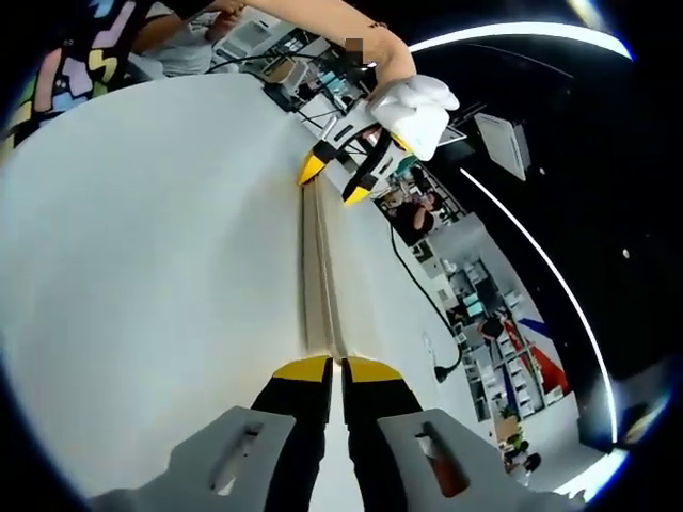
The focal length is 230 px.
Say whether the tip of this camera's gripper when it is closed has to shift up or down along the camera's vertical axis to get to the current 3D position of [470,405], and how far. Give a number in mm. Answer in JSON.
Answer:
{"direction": "down", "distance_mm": 471}

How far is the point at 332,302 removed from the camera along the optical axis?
155mm

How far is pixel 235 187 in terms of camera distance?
167 millimetres

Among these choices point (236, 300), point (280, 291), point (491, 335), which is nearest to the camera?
point (236, 300)

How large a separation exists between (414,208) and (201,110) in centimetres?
229.2

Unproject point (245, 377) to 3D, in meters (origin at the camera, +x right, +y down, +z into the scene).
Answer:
(-0.047, 0.062, 0.096)

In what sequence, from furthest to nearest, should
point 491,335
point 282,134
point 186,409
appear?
point 491,335, point 282,134, point 186,409

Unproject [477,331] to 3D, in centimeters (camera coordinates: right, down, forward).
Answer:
(263.3, 143.7, 350.6)

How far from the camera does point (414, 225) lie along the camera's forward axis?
2.20m

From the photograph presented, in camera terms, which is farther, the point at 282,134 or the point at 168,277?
the point at 282,134

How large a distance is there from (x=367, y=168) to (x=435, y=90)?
0.460ft

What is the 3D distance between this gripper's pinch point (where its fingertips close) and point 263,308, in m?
0.06

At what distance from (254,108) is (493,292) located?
410.5cm

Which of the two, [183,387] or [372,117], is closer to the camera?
[183,387]

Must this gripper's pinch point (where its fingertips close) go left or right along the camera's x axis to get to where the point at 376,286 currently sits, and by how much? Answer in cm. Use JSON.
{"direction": "right", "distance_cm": 4.5}

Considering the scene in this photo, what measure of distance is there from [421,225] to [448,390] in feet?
6.53

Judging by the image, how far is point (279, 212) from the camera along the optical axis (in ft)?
0.68

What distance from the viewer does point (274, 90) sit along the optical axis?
0.40 meters

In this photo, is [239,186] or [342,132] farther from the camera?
[342,132]

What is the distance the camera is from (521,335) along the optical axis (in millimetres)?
3214

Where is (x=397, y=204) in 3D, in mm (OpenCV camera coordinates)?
(643, -555, 2353)

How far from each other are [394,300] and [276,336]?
10.88 inches

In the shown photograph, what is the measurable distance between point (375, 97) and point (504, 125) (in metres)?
3.08

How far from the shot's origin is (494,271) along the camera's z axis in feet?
13.71

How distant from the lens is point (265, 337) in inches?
4.78

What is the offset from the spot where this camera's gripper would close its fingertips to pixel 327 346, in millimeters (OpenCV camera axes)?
(-18, 2, 7)

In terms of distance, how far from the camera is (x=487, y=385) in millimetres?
1977
